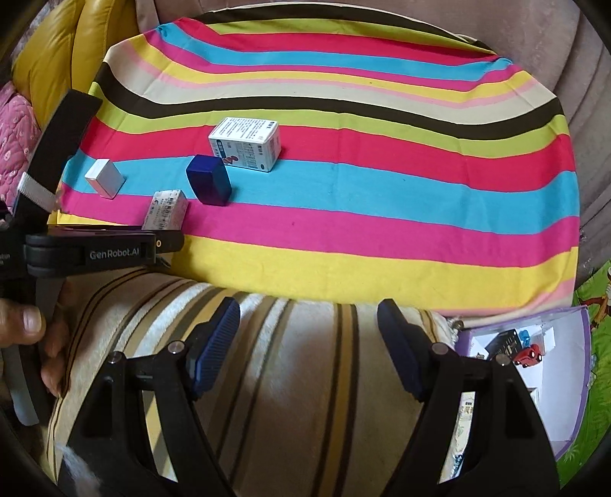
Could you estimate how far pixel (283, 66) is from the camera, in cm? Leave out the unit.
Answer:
39.7
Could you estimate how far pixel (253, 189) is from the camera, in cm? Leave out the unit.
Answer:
22.7
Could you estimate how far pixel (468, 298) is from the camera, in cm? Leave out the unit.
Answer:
17.4
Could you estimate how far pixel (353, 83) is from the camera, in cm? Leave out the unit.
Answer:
35.6
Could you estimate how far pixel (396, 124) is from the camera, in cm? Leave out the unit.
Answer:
29.0
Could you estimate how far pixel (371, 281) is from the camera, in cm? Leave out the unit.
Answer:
18.4
